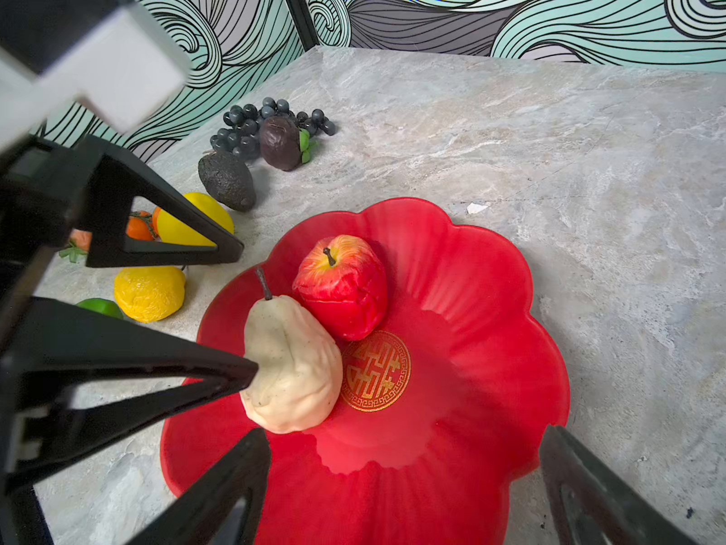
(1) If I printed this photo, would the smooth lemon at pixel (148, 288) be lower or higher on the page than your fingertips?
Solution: higher
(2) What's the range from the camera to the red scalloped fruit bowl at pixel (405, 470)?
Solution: 7.7 inches
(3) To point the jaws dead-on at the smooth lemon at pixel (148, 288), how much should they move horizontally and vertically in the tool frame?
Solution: left by 9.2 inches, down by 2.2 inches
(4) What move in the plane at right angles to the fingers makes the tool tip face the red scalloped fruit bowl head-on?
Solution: right by 0.1 inches, down by 4.3 inches
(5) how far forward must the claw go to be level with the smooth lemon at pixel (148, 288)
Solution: 7.3 inches
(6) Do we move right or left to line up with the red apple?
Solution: left
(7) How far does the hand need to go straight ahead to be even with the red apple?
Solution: 4.7 inches
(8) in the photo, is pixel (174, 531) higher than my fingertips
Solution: no
